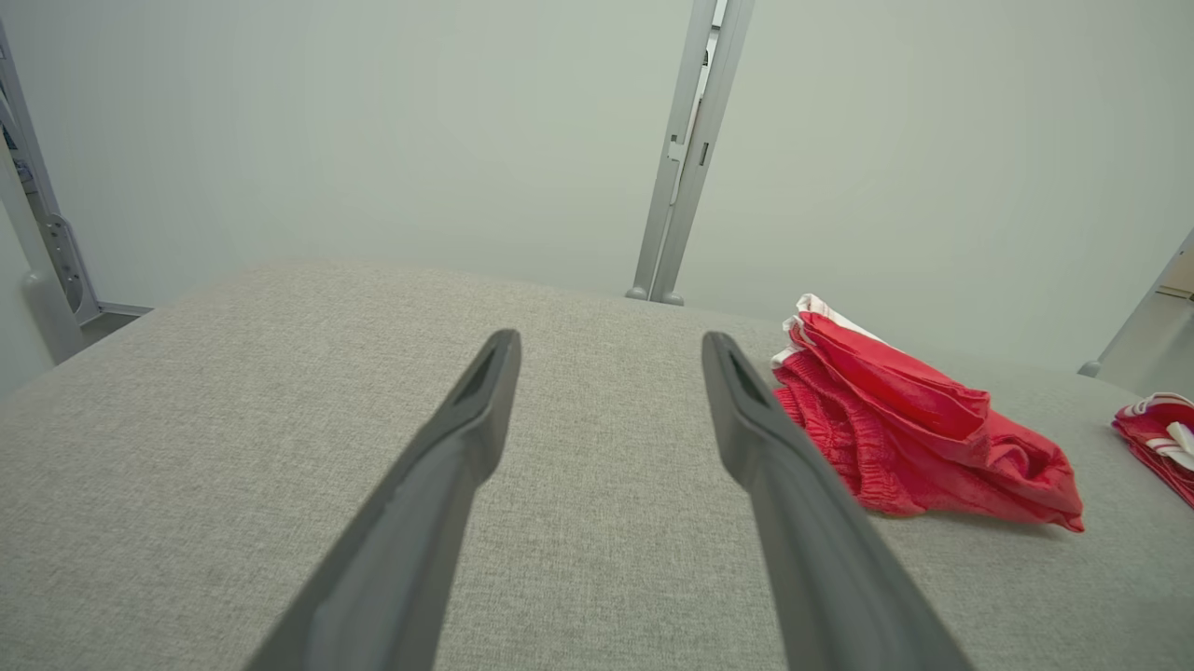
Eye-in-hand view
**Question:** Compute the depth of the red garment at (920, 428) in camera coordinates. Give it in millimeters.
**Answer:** That's 244 mm.

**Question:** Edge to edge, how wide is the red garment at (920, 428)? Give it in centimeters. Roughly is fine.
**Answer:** roughly 8 cm

